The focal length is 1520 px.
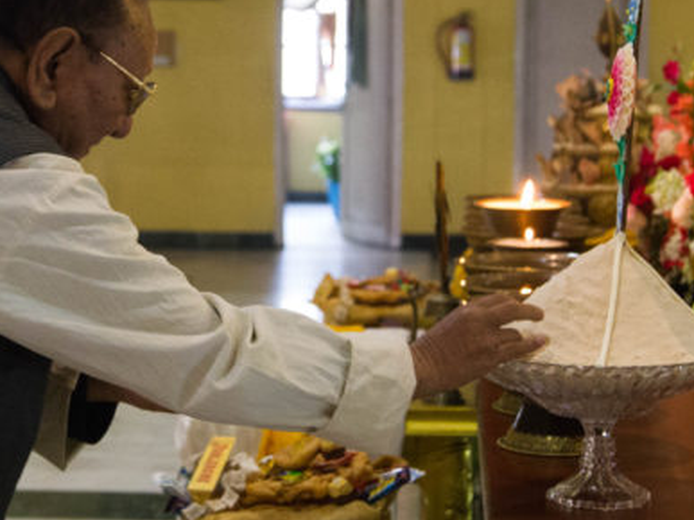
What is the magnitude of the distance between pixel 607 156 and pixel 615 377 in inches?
96.2

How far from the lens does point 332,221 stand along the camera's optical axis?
14881mm

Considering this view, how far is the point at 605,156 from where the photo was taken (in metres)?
4.24

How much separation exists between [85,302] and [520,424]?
90cm

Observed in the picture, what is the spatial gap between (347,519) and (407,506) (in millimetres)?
1634

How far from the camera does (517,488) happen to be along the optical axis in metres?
2.02

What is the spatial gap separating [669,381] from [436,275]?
7.89m

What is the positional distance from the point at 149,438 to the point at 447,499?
2.48 m

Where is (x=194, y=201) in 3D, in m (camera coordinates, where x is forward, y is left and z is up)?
(12.03, 1.21, 0.46)

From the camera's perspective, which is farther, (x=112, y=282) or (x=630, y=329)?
(x=630, y=329)

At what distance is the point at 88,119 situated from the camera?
1.76m

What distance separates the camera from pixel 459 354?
5.77 feet

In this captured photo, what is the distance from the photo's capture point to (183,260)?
11.2 meters

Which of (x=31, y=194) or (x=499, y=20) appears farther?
(x=499, y=20)

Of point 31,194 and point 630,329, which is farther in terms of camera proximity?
point 630,329

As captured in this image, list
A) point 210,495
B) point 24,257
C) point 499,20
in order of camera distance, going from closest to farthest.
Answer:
1. point 24,257
2. point 210,495
3. point 499,20

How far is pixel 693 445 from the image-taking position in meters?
2.25

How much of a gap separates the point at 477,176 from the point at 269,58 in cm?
187

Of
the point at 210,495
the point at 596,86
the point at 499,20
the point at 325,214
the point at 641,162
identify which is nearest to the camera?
the point at 210,495

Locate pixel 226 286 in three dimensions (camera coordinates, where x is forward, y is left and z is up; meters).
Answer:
(9.52, 0.75, -0.16)

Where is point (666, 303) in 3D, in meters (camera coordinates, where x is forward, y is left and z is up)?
(2.03, -0.42, -0.06)

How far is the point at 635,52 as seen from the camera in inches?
82.8

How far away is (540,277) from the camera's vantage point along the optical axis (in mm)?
2591
